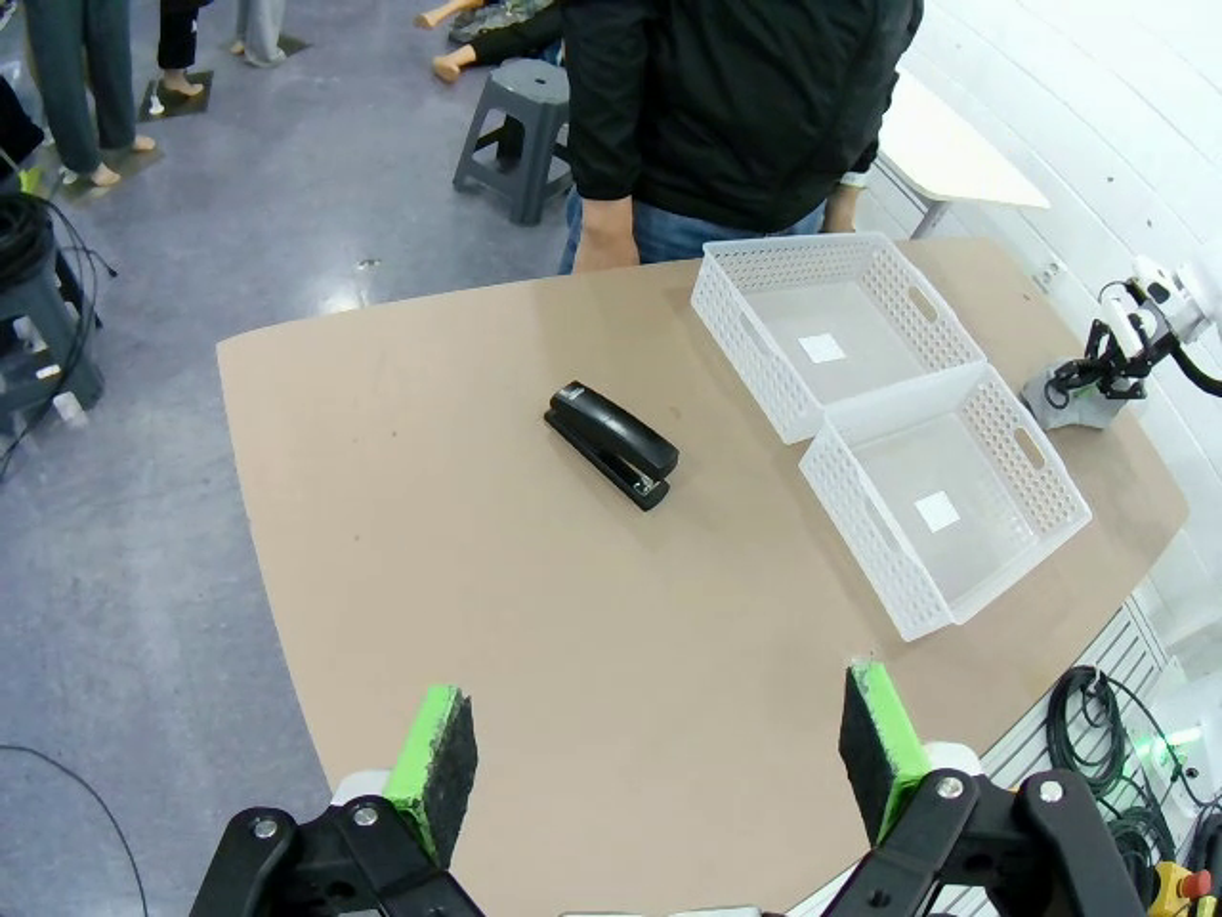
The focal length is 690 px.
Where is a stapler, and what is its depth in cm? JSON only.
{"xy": [611, 446], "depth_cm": 54.0}
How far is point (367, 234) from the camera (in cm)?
188.3
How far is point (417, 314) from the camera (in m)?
0.596
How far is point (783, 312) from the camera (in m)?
0.736
